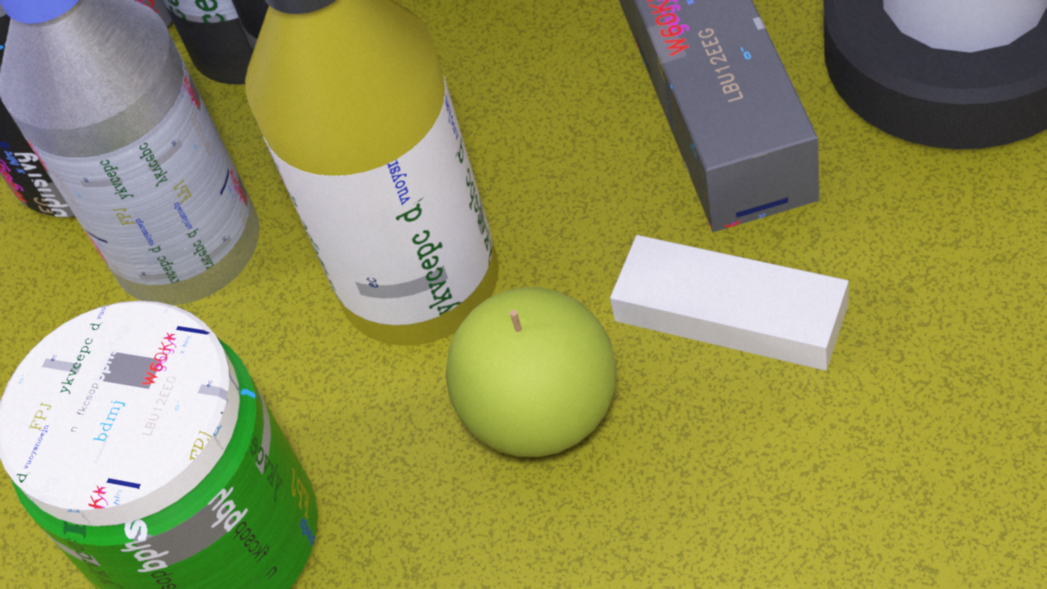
(1) So how far away from us is the jar seen at 155,456 in this picture? Reply in plain English.
Solution: The camera sees the jar seen at 155,456 at a depth of 0.49 m.
(2) If you stretched a string from the block seen at 731,301 straight to the jar seen at 155,456, how long would it be? Reply in plain English.
Solution: Going straight from the block seen at 731,301 to the jar seen at 155,456 covers 0.22 m.
(3) What's the range from the camera to the block seen at 731,301? Reply in plain English.
Solution: The block seen at 731,301 appears at a camera distance of 0.60 m.
(4) Please tell me the depth of the point at 210,500 as seen from the camera. Reply in plain English.
Solution: The depth at the point at 210,500 is 0.51 m.
(5) Is the point at 142,205 out past 0.27 m from the camera? Write 1 for yes and 0 for no.
Solution: 1
(6) How far is the point at 463,454 from me, looking through this camera? Reply in plain English.
Solution: From the viewpoint of this photo, the point at 463,454 is 0.60 m away.
